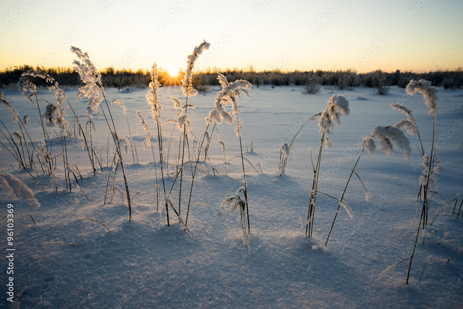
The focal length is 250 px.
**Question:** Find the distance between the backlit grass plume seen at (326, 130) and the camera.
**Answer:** About 0.968 meters from the camera.

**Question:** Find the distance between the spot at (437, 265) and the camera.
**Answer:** About 1.028 meters from the camera.

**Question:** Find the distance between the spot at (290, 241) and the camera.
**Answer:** About 1.147 meters from the camera.

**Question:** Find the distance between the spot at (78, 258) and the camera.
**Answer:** About 1.019 meters from the camera.

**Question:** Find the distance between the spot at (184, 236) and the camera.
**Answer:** About 1.170 meters from the camera.

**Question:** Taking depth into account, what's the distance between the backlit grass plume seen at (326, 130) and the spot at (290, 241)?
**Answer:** Roughly 0.524 meters in a straight line.

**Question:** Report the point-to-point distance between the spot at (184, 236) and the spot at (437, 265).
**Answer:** My estimate is 1.067 meters.

